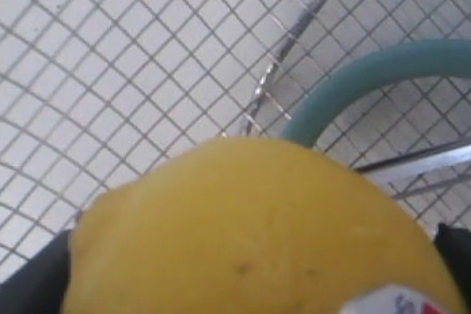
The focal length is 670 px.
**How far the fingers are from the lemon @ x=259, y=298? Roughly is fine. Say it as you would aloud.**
Four centimetres.

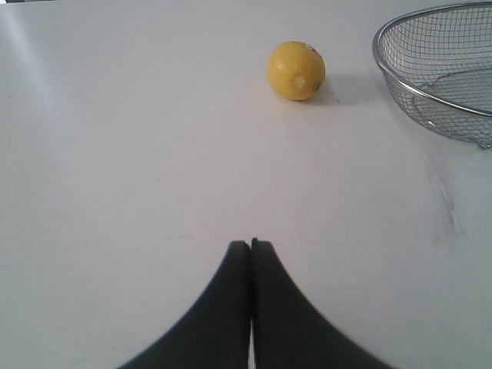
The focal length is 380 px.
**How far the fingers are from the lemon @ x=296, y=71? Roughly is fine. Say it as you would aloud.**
Twenty-eight centimetres.

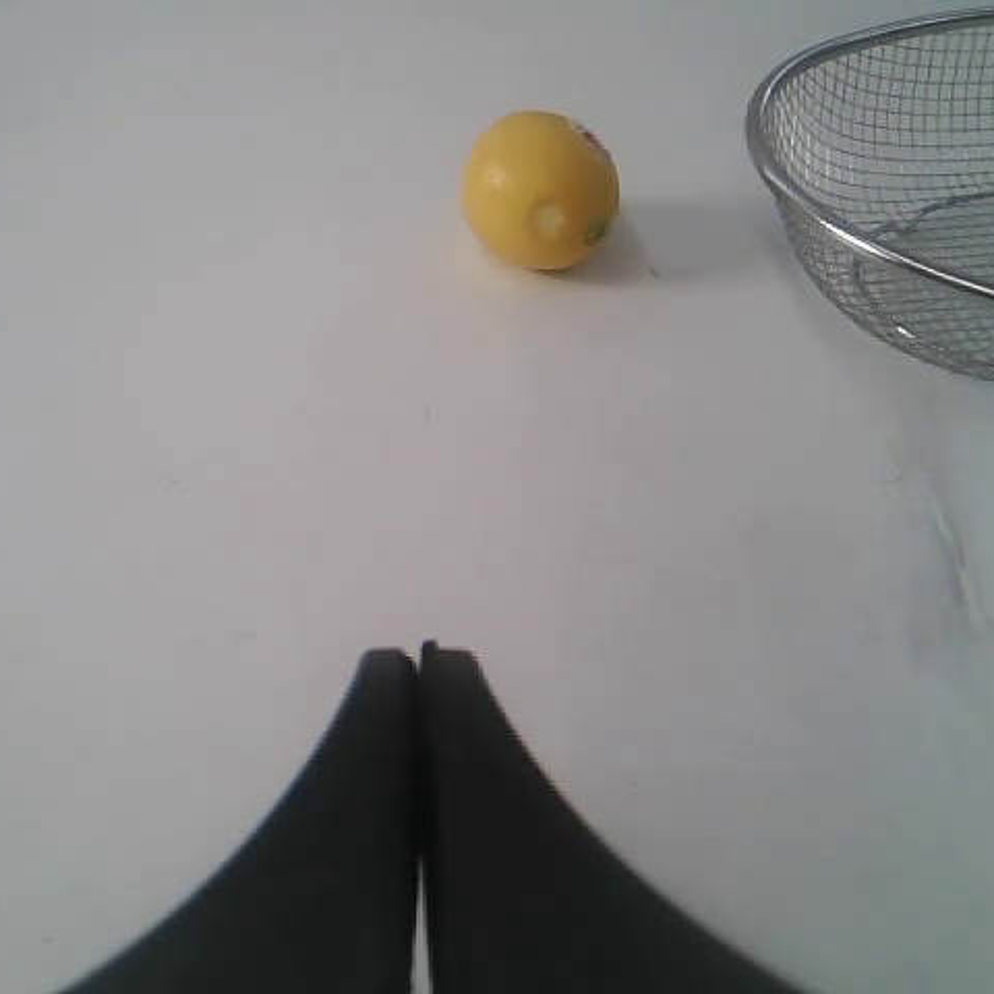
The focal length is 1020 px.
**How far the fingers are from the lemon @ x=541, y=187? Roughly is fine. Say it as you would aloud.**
Twenty-eight centimetres.

